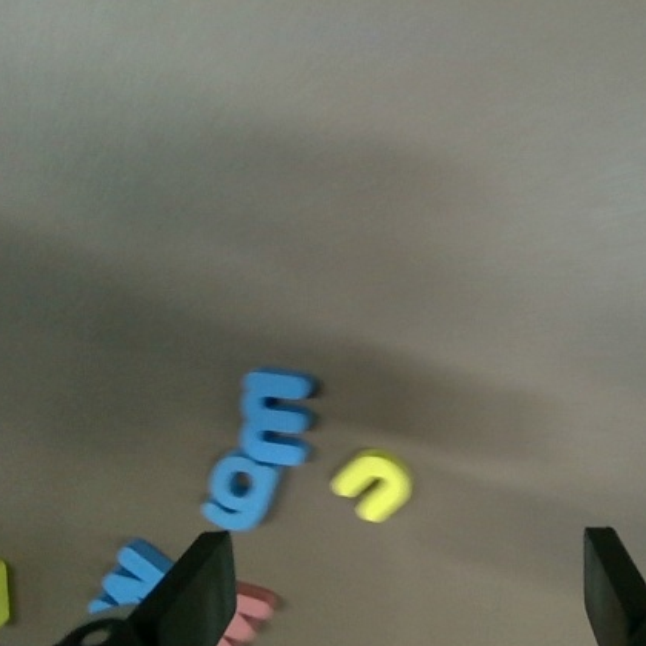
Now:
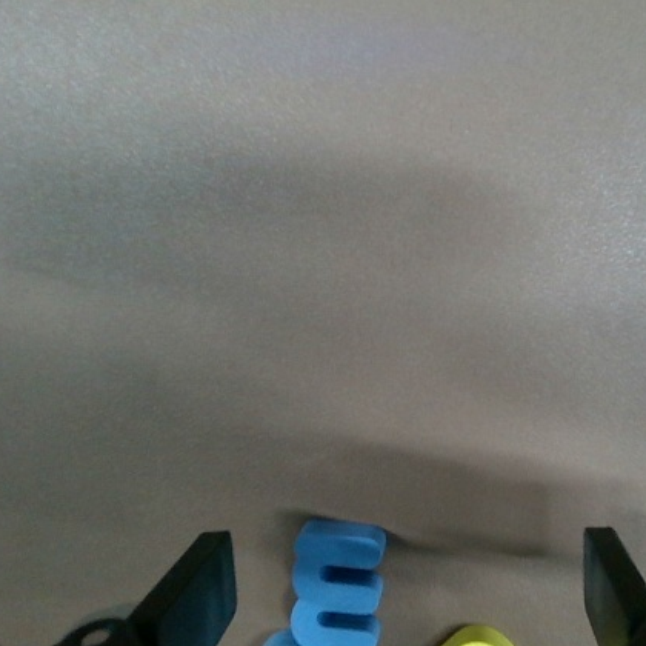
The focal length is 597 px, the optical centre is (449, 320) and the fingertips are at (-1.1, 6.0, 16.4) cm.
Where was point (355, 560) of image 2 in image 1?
[291, 394]
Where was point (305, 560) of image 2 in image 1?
[251, 392]
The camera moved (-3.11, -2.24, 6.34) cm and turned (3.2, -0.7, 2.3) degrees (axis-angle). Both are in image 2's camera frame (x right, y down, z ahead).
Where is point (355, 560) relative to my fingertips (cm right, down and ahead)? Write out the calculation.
In image 1: (291, 394)
Lens distortion: small
With the camera's turn undone = (291, 394) rotated by (-3.2, 0.7, -2.3) degrees = (301, 434)
Shift in y = 434 − 560 = -126 px
Pixels from centre = 434 − 320 = 114 px
Depth = (focal length × move down − pixels from centre × move ahead) / shift = (597 × (-2.24) − 114 × 6.34) / (-126) = (-1337.28 − 722.76) / (-126) = -2060.04 / (-126) = 16.3 cm
Right of the camera = (x − centre x) × depth / focal length = (355 − 449) × 16.3 / 597 = -2.6 cm
Down from the camera = (y − centre y) × depth / focal length = (560 − 320) × 16.3 / 597 = 6.6 cm
Offset = (right, down, depth) − fingertips = (-2.6, 6.6, 16.3) − (-1.1, 6.0, 16.4) = (-1.5, 0.6, -0.1) cm
If I closed now, would that point be between the fingertips? yes
